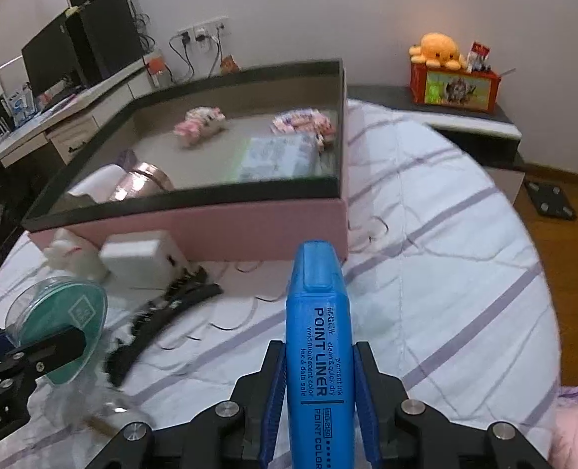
Measured in 3D, the distance from the blue rectangular highlighter at pixel (319, 362) to the spot at pixel (158, 386) is 10.0 centimeters.
The pink black-rimmed tray at pixel (273, 232) is at a depth of 17.0 centimeters.
The range from the camera to the spot at pixel (294, 80) is 31.8 centimeters.
Measured from the camera, the spot at pixel (520, 376) is 10.6 centimeters away.
Seen from the camera, the blue rectangular highlighter at pixel (319, 362) lies at a depth of 9.7 centimeters.
The spot at pixel (334, 47) sits 108.6 centimeters from the camera.
The camera is separated from the spot at pixel (308, 173) by 18.9 centimeters.
The spot at pixel (158, 386) is at a depth of 14.1 centimeters.
